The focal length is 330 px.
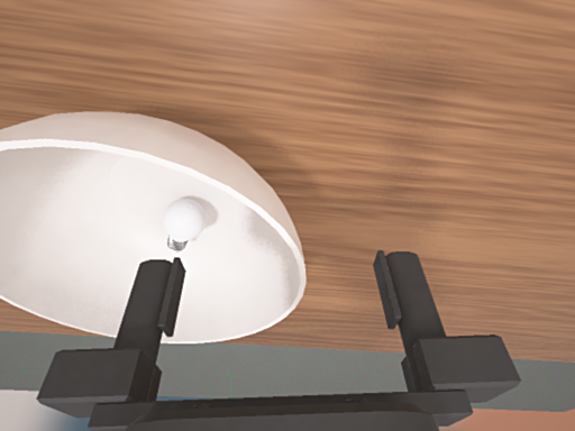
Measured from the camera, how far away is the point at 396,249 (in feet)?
0.90

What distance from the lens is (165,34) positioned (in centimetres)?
15.1

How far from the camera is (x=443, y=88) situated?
0.17 m

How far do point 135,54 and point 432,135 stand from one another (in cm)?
16.4

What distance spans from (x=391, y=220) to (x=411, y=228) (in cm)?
2.0

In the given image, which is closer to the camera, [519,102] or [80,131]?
[80,131]

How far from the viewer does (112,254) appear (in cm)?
24.6

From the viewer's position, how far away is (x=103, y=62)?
0.16 m

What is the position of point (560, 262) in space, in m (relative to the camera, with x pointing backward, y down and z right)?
(-0.287, 0.041, 0.239)

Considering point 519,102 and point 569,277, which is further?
point 569,277

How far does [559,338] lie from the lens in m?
0.41

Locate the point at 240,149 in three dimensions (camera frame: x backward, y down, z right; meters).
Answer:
(-0.200, -0.040, -0.028)

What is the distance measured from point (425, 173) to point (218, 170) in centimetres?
14.3

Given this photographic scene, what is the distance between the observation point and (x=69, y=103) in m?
0.18

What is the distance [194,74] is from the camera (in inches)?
6.50

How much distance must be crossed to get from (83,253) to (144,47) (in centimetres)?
15.4

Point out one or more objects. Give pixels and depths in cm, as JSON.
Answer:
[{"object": "bowl", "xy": [115, 225], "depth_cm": 24.1}, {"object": "bulb", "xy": [183, 222], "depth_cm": 20.6}]
